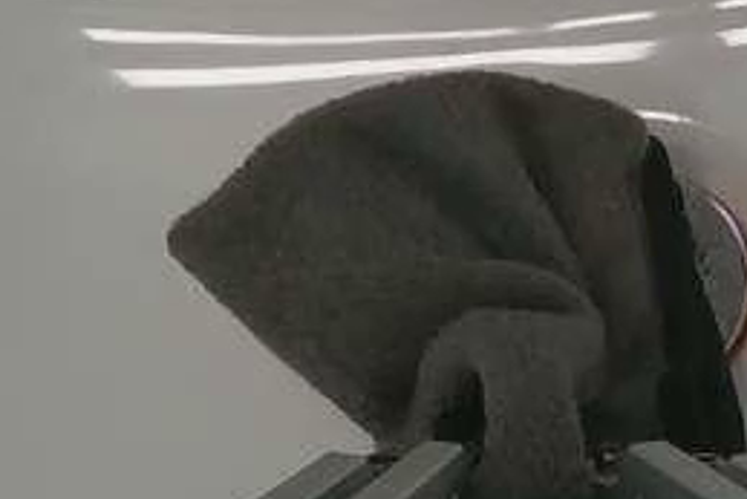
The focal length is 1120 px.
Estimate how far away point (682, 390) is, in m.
0.21
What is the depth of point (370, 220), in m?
0.20
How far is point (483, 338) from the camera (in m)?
0.18
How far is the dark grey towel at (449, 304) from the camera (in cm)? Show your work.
True size ≈ 8.0 cm
Edge pixels: (284, 362), (685, 224)
Size in the image = √((685 − 284)² + (362 − 224)²) = 424 px
Distance from the camera = focal length × true size ÷ size in the image = 1120 × 8.0 ÷ 424 = 21.1 cm
